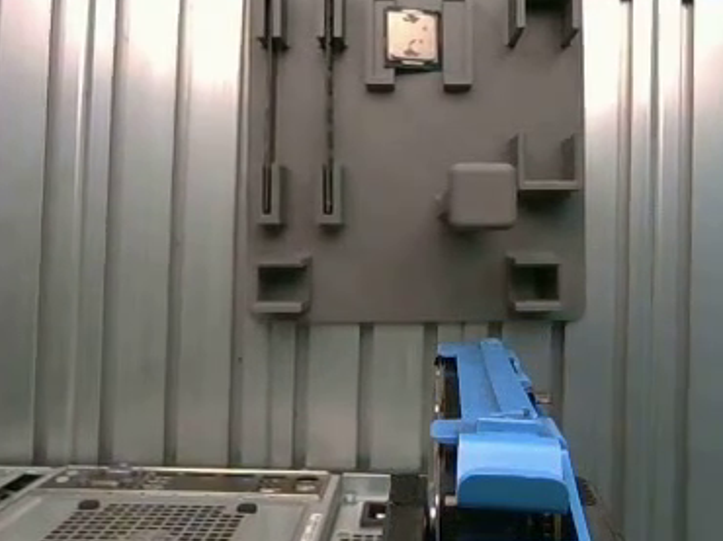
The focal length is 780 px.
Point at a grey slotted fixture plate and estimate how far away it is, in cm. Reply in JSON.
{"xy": [466, 186], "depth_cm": 33.9}
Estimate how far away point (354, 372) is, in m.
0.477
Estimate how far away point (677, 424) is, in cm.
48.3
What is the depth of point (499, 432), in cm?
13.5
